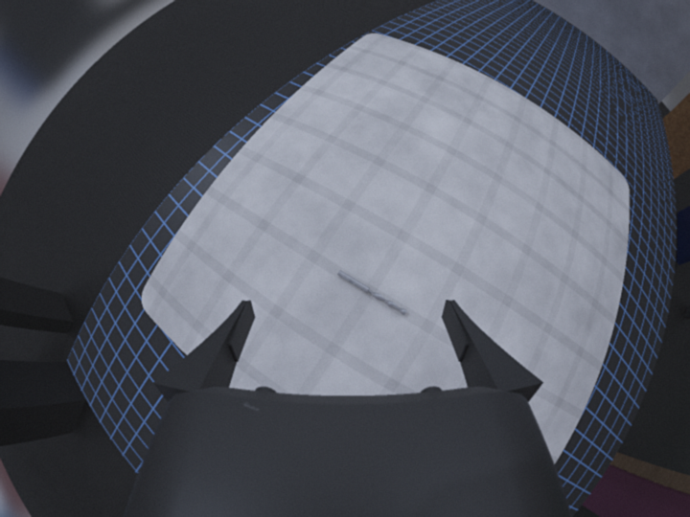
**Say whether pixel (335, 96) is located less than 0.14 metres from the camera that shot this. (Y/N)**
N.

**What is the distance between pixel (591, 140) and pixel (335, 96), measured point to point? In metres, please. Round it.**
About 0.33 metres.

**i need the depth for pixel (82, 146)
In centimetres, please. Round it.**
About 129 centimetres.

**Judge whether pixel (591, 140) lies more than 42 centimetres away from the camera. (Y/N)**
N.

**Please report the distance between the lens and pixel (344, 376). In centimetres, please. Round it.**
About 18 centimetres.

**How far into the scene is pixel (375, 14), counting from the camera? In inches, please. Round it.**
About 56 inches.

